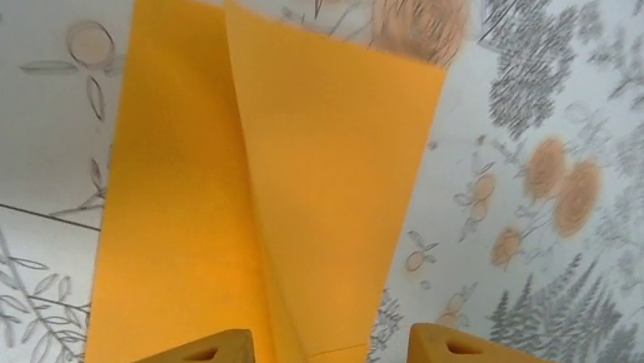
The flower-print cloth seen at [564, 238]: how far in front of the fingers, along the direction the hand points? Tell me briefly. The flower-print cloth seen at [564, 238]: 5.6 inches.
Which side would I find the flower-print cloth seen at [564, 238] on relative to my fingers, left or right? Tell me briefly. Right, judging by the image.
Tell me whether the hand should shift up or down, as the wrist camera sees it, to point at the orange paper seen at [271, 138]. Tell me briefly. Up in the wrist-cam view.
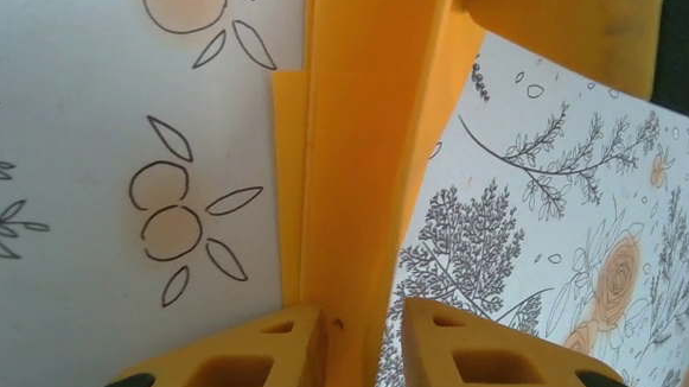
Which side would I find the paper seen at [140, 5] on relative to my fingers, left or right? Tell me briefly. Left, judging by the image.
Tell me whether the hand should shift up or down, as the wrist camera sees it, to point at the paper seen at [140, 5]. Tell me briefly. Up in the wrist-cam view.
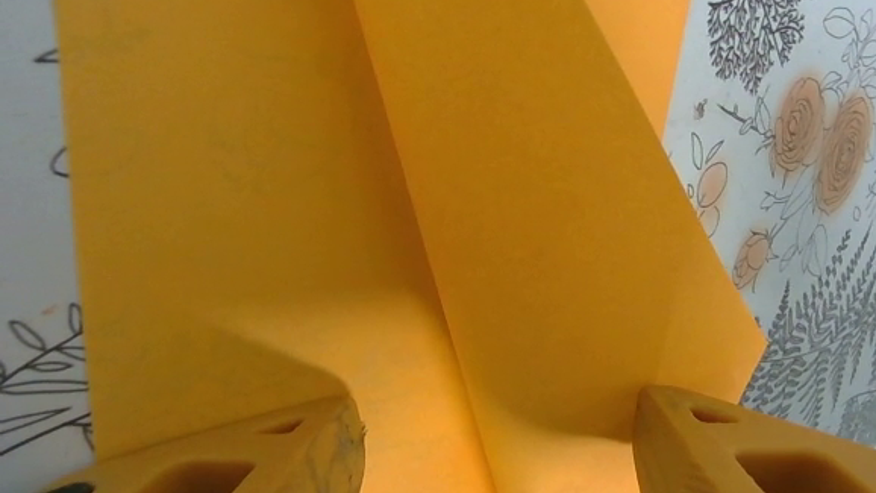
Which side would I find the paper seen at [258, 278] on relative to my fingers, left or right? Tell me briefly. Left, judging by the image.
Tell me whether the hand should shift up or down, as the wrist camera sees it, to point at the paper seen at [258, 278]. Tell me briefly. Up in the wrist-cam view.
